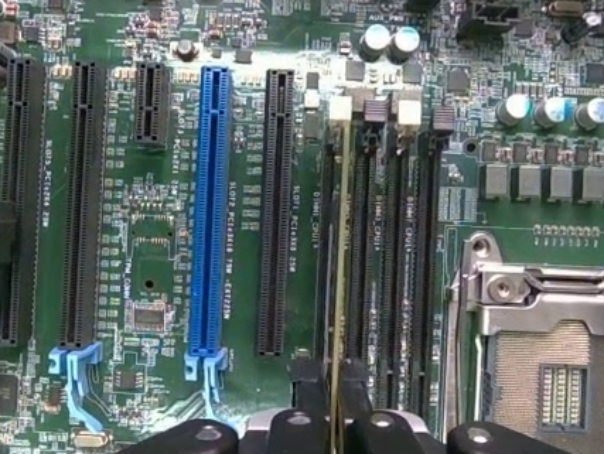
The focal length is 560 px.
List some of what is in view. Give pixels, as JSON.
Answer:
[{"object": "ram", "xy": [337, 252]}]

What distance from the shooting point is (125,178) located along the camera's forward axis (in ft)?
0.59

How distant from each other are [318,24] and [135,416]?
0.466 feet

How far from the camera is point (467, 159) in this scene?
0.18 metres

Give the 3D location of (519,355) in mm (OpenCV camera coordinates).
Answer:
(70, 41, 183)

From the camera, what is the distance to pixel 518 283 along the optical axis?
0.18 metres

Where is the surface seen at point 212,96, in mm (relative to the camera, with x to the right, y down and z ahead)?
(-28, -41, 172)

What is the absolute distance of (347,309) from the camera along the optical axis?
0.597 ft

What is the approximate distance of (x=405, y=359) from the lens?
18.3 cm

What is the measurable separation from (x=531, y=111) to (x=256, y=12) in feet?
0.32

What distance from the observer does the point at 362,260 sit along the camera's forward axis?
0.595ft

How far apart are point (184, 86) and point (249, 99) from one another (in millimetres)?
22

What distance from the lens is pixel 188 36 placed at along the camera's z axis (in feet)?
0.59

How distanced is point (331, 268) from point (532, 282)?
65mm

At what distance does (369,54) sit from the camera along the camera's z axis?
0.18 metres
